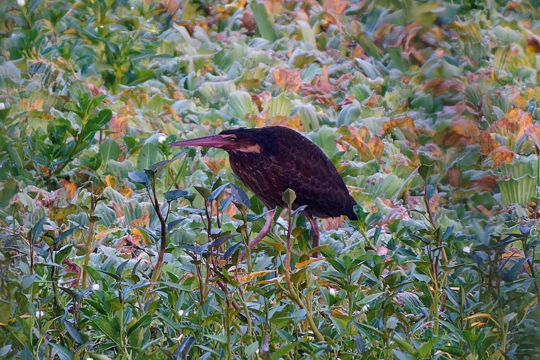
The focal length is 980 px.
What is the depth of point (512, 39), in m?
2.429
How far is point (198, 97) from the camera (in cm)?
211.2
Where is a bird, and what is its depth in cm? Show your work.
Pixel: (282, 173)
Edge pixels: (173, 142), (357, 218)
Size in pixels = sqrt((357 - 173)^2 + (218 - 142)^2) = 199 px
True size: about 36.5 cm
Depth = focal length * true size / size in pixels = 980 * 36.5 / 199 = 179.7 cm
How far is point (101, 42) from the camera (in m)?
2.325
